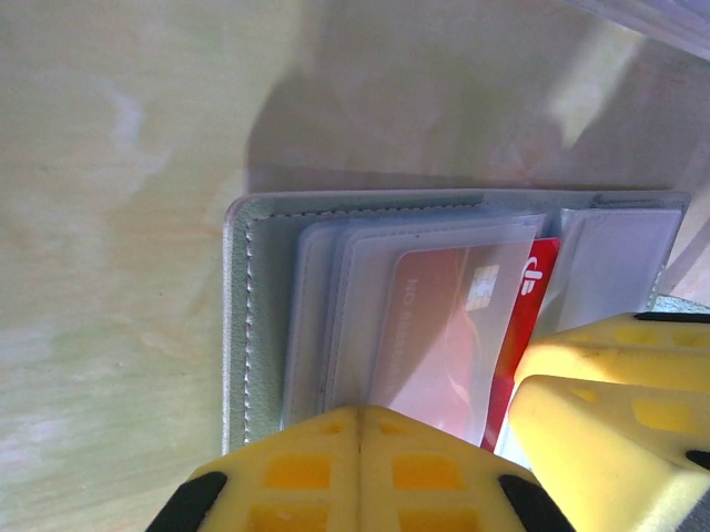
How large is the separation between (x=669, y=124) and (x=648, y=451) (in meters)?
0.105

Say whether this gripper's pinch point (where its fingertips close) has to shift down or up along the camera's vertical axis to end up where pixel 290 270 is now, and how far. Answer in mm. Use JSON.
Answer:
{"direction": "up", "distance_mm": 29}

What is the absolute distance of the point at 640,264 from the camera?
0.465ft

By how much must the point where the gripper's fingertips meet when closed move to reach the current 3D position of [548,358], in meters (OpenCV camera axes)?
(0.051, -0.005, 0.022)

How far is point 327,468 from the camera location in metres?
0.066

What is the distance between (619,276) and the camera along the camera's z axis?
137 millimetres

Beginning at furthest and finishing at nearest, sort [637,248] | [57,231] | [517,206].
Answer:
[637,248] → [517,206] → [57,231]

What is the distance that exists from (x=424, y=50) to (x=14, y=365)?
0.085 meters

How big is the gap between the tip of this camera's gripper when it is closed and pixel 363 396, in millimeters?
5

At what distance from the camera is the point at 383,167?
0.085 metres

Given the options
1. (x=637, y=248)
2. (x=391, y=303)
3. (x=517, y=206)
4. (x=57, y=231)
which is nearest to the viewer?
(x=57, y=231)

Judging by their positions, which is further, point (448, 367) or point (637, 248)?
point (637, 248)

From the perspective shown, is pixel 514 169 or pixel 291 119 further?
pixel 514 169

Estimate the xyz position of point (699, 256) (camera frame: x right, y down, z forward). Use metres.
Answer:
(0.148, -0.004, 0.185)

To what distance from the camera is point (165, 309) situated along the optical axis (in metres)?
0.073

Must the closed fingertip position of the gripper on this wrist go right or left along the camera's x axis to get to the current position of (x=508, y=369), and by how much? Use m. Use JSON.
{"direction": "right", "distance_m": 0.041}

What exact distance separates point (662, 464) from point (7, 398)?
10.7 centimetres

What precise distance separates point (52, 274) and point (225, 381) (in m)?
0.035

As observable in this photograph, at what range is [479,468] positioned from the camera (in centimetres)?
6.5

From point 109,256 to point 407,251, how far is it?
5.0 centimetres

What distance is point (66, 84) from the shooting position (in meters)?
0.055

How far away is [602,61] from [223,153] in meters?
0.096

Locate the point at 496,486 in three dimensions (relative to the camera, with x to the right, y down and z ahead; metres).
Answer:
(0.020, 0.031, 0.060)

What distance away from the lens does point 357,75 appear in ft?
0.246

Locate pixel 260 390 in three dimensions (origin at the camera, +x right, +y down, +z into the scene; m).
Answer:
(-0.018, 0.024, 0.084)

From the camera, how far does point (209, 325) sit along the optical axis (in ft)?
0.255
